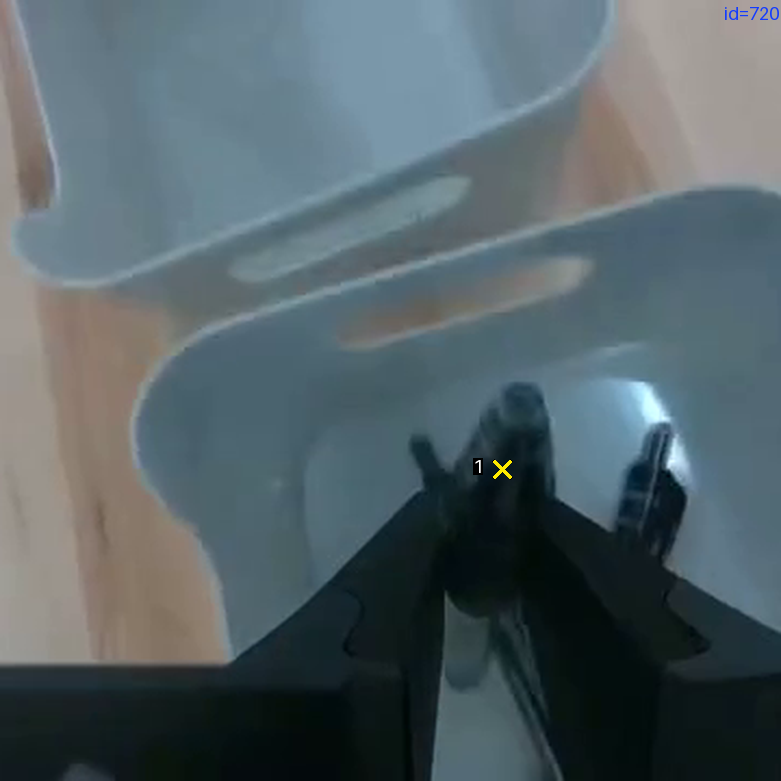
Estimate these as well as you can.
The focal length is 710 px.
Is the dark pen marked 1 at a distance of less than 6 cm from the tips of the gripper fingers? Yes.
